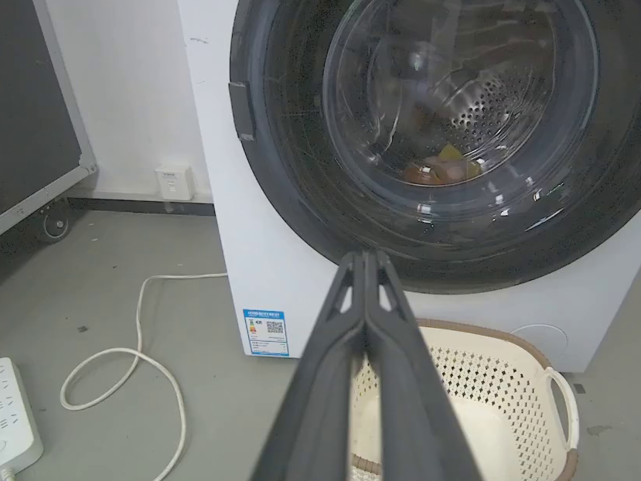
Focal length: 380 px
| depth reading for pixel (206, 78) | 450 millimetres. |
| farther target (pixel (271, 233), pixel (632, 206)) | Pixel (271, 233). |
| pixel (54, 51) camera range | 1020 millimetres. |
| distant one of pixel (302, 290), pixel (538, 148) | Pixel (302, 290). |
| estimated 3D distance, pixel (271, 233) to pixel (206, 78) | 214 millimetres. |
| measured depth of pixel (565, 356) | 596 millimetres. |
| est. distance pixel (302, 290) to pixel (54, 51) | 954 millimetres. |
